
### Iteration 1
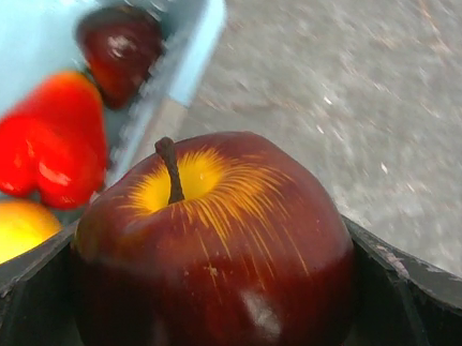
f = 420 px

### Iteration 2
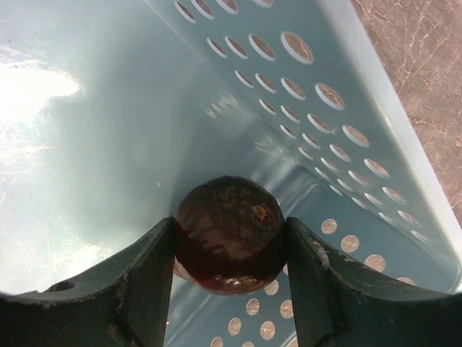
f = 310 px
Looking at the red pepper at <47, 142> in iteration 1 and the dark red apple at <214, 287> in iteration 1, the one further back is the red pepper.
